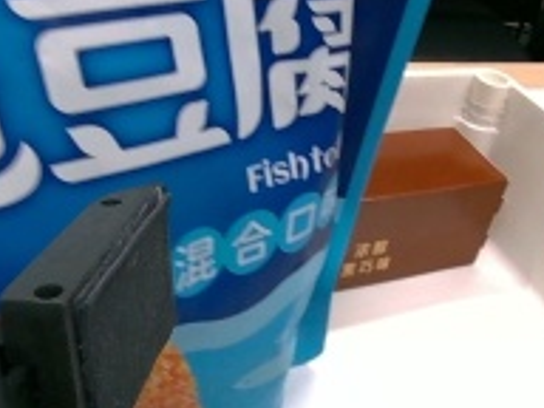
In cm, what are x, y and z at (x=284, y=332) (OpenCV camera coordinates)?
(0.4, 3.7, 17.8)

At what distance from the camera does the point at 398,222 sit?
265mm

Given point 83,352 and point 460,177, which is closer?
point 83,352

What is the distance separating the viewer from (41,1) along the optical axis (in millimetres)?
113

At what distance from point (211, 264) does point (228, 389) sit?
0.150 ft

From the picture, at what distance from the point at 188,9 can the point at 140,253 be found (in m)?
0.06

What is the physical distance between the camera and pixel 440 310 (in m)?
0.28

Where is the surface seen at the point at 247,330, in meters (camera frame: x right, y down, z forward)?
(-0.006, 0.034, 0.164)

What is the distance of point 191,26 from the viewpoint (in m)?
0.13

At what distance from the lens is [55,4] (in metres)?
0.11

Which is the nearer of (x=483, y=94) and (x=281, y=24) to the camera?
(x=281, y=24)

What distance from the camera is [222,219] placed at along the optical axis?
0.478 ft

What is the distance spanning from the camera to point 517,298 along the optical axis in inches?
11.27

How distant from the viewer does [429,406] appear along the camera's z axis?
0.773 feet

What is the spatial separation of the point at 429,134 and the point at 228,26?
0.18 meters

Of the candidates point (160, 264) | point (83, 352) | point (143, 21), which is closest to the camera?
point (83, 352)

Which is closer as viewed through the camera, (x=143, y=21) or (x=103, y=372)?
(x=103, y=372)

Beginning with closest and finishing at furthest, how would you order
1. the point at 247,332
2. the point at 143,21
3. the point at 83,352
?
the point at 83,352, the point at 143,21, the point at 247,332

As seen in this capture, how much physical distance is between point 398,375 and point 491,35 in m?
1.14

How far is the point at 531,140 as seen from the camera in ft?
0.95

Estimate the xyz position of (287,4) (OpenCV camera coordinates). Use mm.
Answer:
(4, -45, 140)

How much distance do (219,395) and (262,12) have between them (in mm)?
103

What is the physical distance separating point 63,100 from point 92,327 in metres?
0.06
